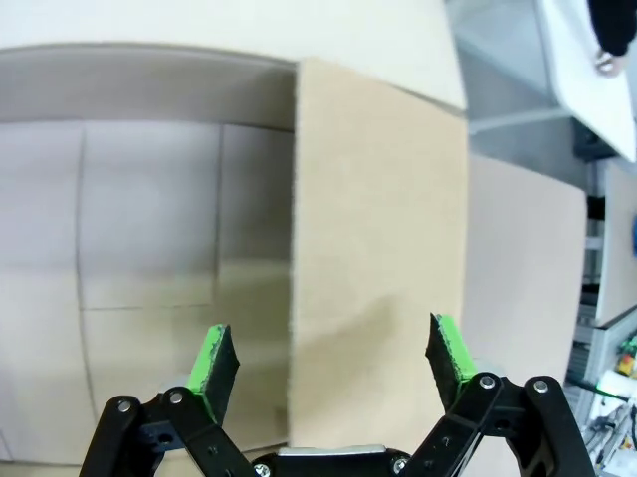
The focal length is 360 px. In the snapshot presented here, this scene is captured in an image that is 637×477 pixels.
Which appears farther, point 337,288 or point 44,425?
point 44,425

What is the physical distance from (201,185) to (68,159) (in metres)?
0.093

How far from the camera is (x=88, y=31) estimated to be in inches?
3.90

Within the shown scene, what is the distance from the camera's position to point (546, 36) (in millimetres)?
478

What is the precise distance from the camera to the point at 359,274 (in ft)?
0.504

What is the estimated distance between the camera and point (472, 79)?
157.8 cm

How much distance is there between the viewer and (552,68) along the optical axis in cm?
47.8

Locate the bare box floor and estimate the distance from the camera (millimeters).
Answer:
[149, 219], 216 millimeters

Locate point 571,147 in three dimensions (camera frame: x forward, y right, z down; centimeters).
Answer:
(212.3, 184.1, -72.8)

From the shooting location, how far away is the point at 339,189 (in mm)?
144

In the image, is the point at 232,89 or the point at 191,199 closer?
the point at 232,89

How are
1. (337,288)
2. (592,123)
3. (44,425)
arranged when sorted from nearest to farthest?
(337,288) < (44,425) < (592,123)

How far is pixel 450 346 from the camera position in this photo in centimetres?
11.5

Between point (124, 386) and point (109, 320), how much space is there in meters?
0.048

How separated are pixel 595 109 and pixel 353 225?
74.8cm

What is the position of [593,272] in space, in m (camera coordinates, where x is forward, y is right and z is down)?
(1.859, 1.765, 0.163)

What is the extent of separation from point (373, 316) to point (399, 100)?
4.02 inches

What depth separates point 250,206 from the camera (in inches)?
9.58
